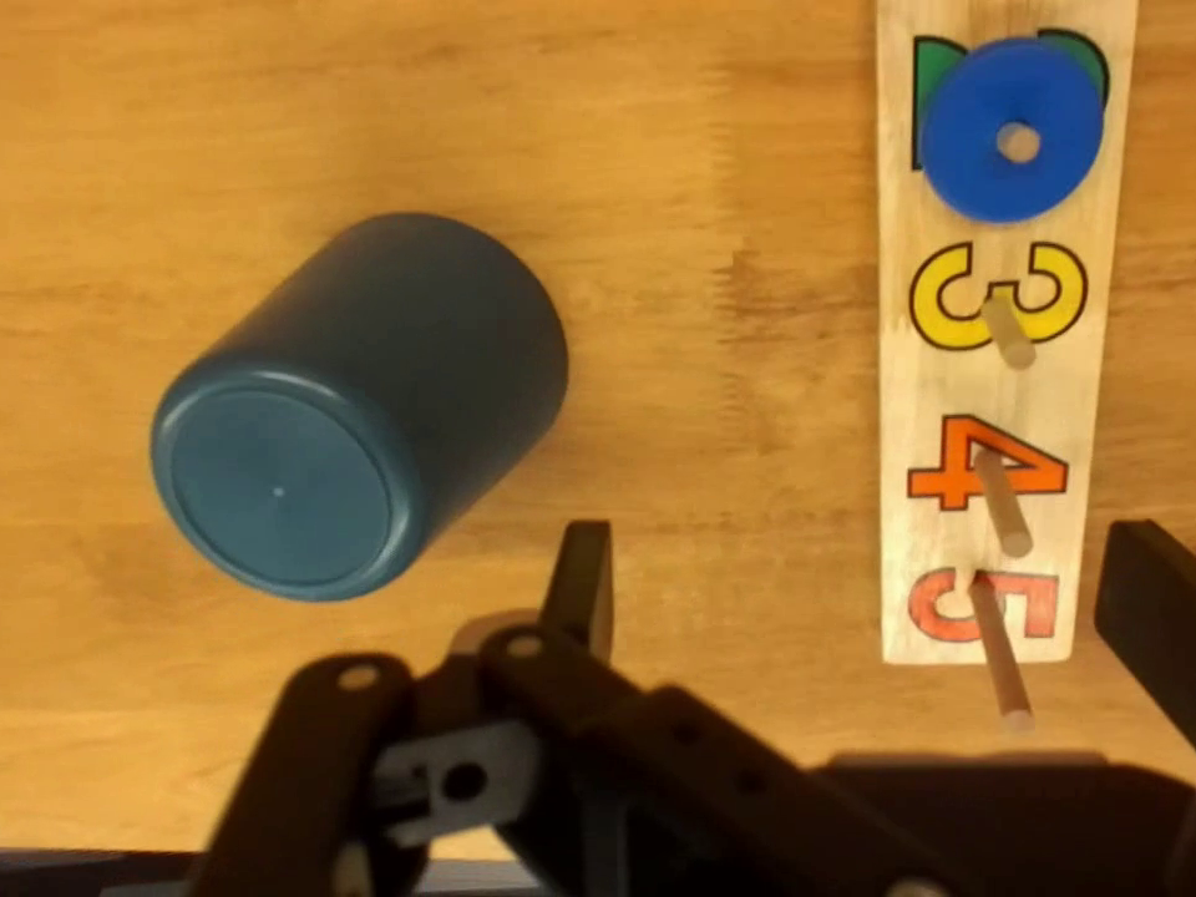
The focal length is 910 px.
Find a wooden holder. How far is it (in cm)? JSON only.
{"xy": [958, 384], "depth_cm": 23.8}
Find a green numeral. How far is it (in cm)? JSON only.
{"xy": [931, 69], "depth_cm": 20.6}
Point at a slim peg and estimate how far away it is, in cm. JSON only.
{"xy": [1002, 505], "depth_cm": 24.3}
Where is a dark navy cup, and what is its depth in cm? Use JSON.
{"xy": [398, 348], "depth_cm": 18.8}
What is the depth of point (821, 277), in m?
0.233
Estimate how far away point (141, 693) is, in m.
0.322
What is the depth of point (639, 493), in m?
0.266
